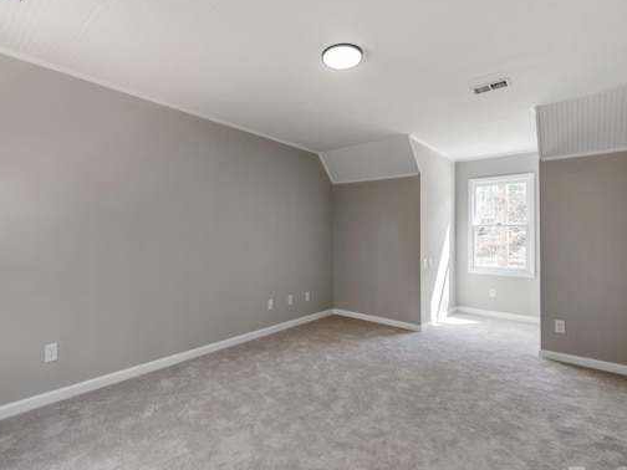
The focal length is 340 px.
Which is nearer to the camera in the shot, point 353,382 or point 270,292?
point 353,382

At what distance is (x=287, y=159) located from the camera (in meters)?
4.60

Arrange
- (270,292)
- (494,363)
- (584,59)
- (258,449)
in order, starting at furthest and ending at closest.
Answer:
1. (270,292)
2. (494,363)
3. (584,59)
4. (258,449)

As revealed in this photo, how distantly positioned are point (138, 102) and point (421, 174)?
3.44 meters

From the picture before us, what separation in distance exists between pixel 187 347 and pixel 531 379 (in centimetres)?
328

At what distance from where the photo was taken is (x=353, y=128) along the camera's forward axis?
157 inches

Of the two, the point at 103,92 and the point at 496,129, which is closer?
the point at 103,92

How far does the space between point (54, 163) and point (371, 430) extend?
120 inches

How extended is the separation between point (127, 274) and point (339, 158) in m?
3.26

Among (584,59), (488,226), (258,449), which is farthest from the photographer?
(488,226)

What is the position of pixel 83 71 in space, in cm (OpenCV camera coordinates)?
(-182, -129, 259)

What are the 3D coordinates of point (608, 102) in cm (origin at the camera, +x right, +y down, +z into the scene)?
(258, -116, 309)

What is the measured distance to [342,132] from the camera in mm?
4124

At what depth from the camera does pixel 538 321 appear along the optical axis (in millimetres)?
4975

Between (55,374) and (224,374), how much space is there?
1322 mm

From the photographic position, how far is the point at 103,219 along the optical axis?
2.78 m

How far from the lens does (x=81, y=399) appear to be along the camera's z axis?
8.31ft

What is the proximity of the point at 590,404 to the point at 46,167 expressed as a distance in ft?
14.9

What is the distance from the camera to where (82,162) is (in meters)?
2.66

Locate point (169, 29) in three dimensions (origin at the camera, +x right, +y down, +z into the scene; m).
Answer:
(-0.89, -1.27, 2.06)

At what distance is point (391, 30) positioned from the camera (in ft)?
6.88

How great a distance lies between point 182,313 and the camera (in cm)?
334

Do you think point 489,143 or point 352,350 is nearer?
point 352,350
